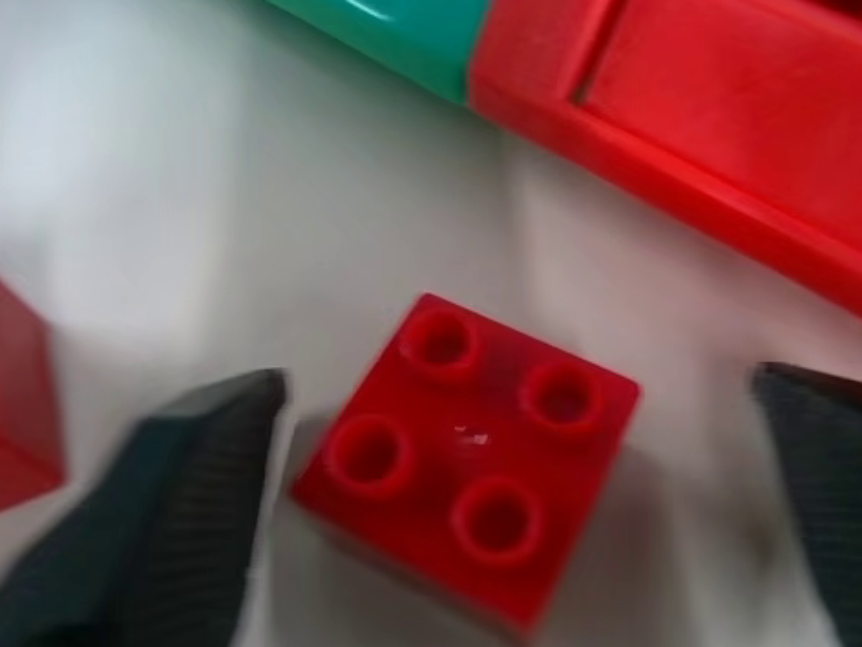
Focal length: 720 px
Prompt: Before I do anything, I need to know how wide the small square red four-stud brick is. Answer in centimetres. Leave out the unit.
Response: 3.2

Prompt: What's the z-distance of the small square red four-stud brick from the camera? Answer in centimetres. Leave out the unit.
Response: 8.5

